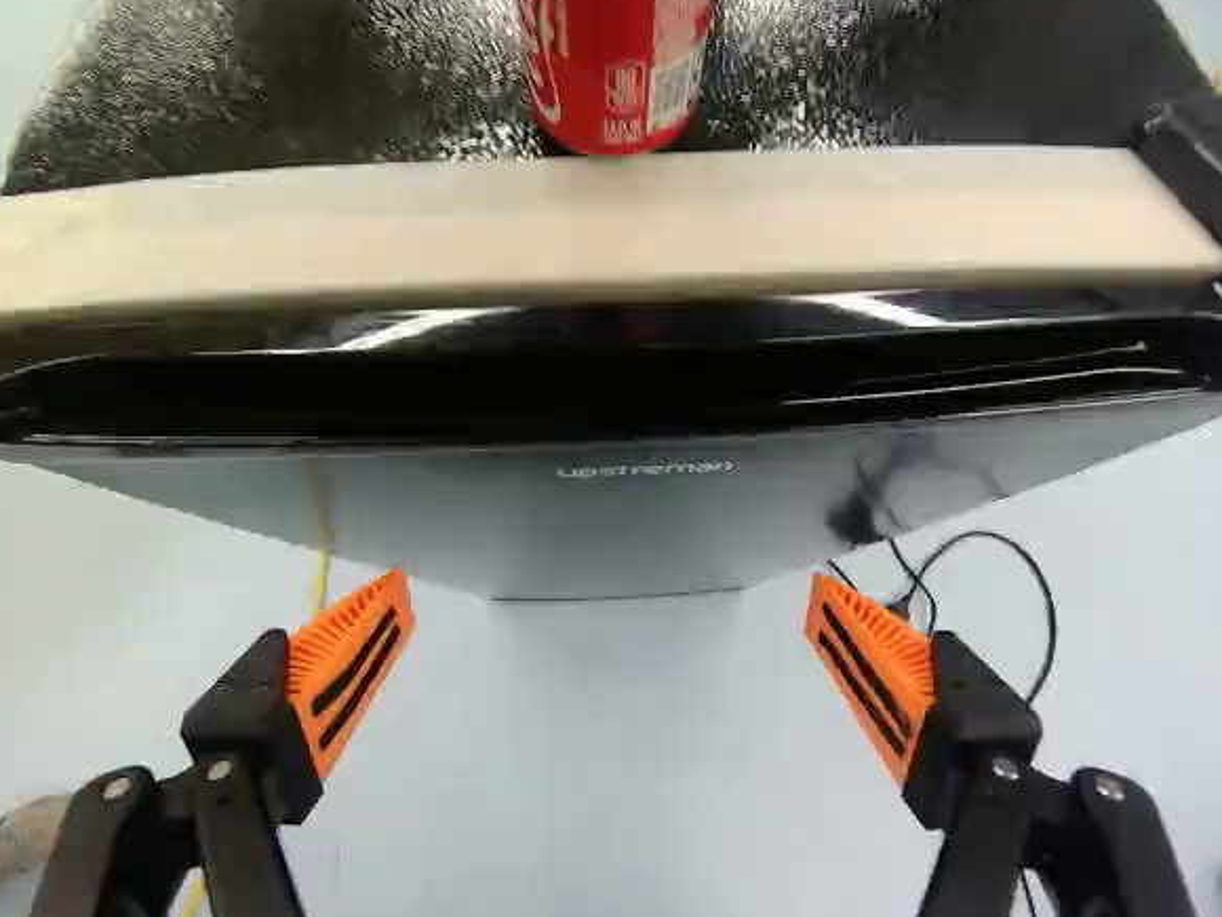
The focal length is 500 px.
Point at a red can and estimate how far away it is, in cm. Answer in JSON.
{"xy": [622, 47], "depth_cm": 13.9}
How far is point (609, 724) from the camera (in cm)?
85.6
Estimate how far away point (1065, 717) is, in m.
0.86
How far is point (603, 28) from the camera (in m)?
0.14
